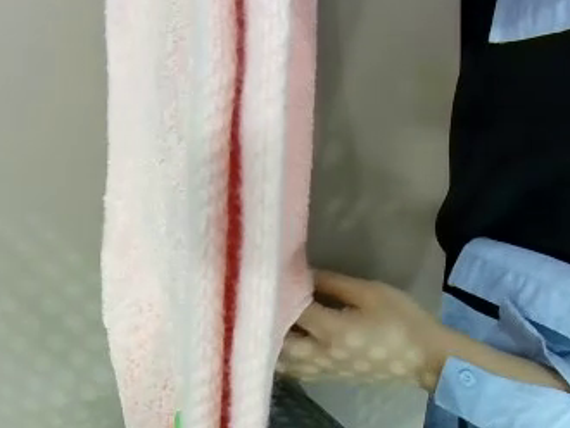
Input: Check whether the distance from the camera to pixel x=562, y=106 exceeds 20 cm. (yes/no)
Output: yes
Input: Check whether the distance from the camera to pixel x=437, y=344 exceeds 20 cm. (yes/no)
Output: yes
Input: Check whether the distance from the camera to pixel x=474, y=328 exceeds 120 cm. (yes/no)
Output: no
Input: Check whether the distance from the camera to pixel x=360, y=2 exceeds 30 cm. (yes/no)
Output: yes
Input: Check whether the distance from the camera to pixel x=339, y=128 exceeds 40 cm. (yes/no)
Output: yes
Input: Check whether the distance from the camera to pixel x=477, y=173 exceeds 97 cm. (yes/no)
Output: no
